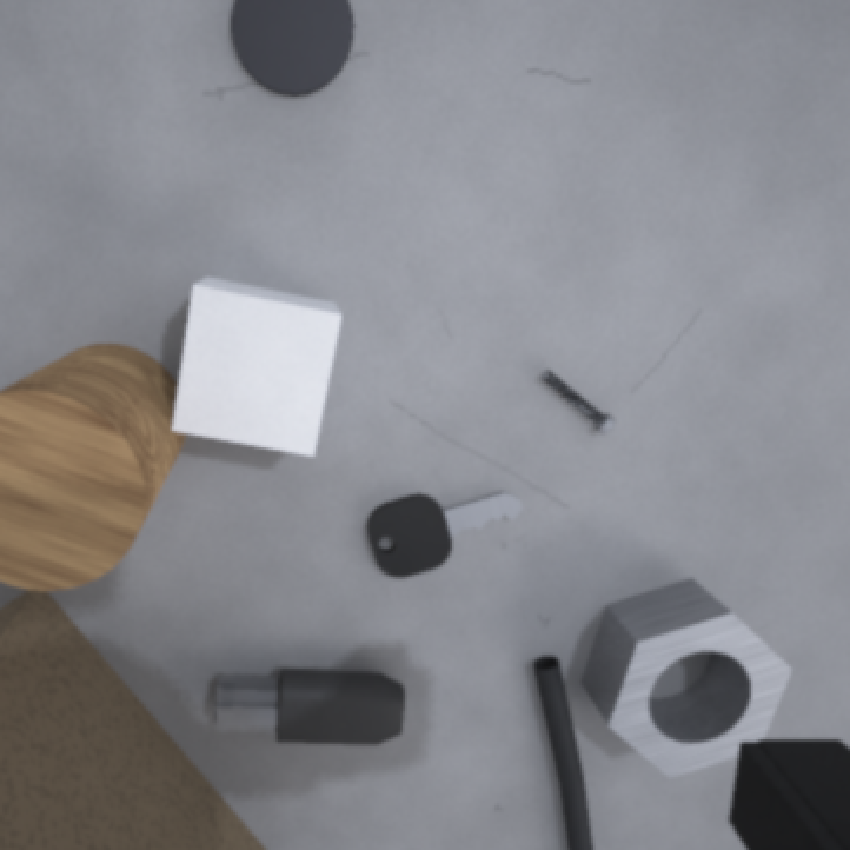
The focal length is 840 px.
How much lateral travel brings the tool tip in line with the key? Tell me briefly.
Should be 2.0 cm to the right.
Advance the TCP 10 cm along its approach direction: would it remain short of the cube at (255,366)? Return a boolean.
False
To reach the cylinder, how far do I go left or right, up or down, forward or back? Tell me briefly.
Should be 4.6 cm to the left, 2.6 cm up and 4.5 cm forward.
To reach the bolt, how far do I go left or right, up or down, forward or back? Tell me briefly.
Roughly 5.3 cm to the right, 2.4 cm up and 10.5 cm forward.
